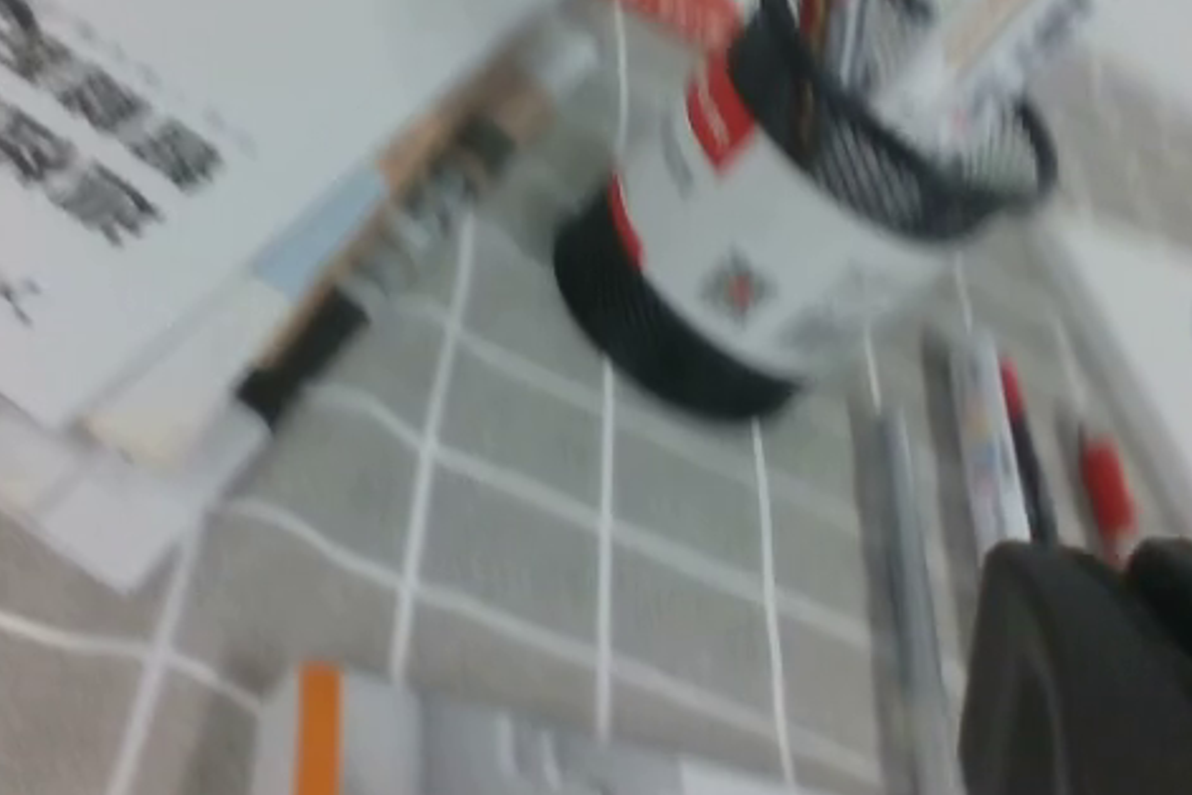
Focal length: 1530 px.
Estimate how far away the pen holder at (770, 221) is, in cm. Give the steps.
True size ≈ 7.5 cm
Edge pixels: (668, 114), (906, 302)
Apparent size = √((906 - 668)² + (302 - 114)²) = 303 px
Distance from the camera = focal length · true size / apparent size = 1530 · 7.5 / 303 = 37.9 cm
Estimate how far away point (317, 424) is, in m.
0.329
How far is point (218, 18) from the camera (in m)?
0.378
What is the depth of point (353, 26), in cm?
40.7
